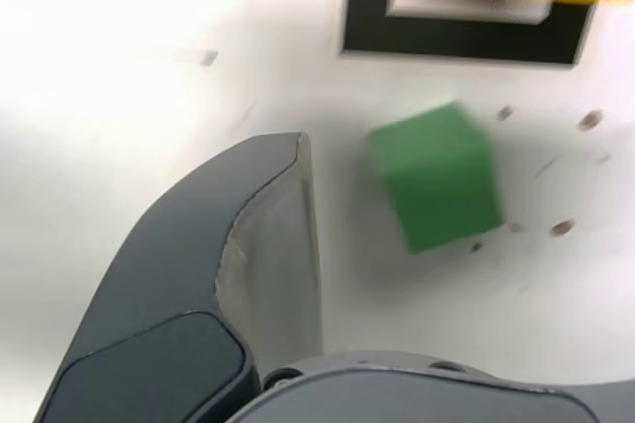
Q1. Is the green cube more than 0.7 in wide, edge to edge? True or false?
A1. true

